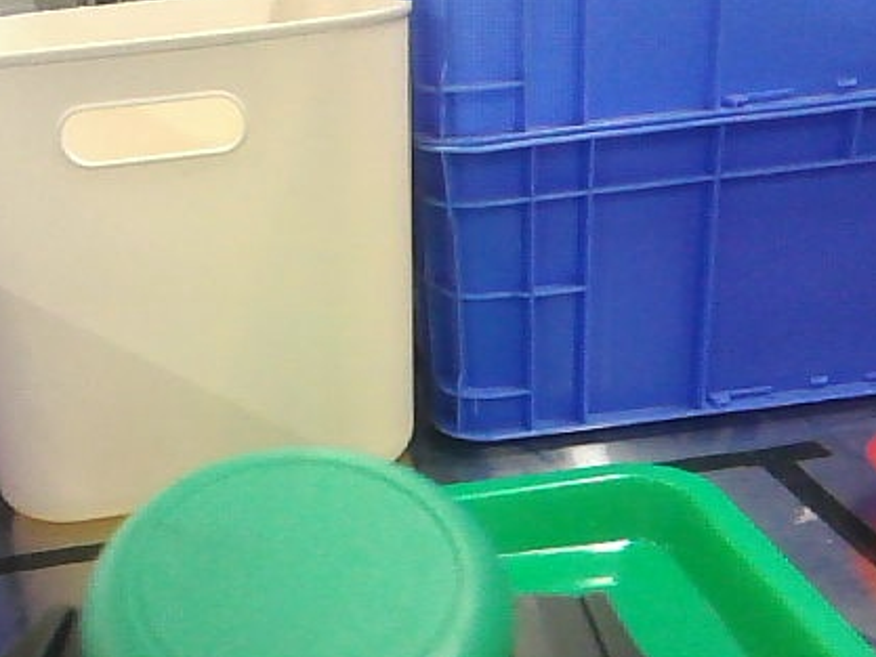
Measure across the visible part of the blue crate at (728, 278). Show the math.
Actual size ≈ 15.8 cm
Opposite edges: (713, 119), (741, 407)
Size in the image = √((741 − 713)² + (407 − 119)²) = 289 px
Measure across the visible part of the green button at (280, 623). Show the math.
Actual size ≈ 3.5 cm
Opposite edges: (85, 623), (511, 623)
Size in the image = 511 − 85 = 426 px
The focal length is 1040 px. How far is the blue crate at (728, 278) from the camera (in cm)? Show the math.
Depth = focal length × actual size ÷ size in the image = 1040 × 15.8 ÷ 289 = 56.9 cm
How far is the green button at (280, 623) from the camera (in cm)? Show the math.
Depth = focal length × actual size ÷ size in the image = 1040 × 3.5 ÷ 426 = 8.5 cm
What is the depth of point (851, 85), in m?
0.502
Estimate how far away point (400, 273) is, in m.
0.504
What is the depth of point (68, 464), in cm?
50.6
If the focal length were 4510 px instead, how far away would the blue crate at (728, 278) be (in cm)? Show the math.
Depth = focal length × actual size ÷ size in the image = 4510 × 15.8 ÷ 289 = 246.6 cm
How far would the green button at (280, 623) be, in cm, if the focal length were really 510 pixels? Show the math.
Depth = focal length × actual size ÷ size in the image = 510 × 3.5 ÷ 426 = 4.2 cm
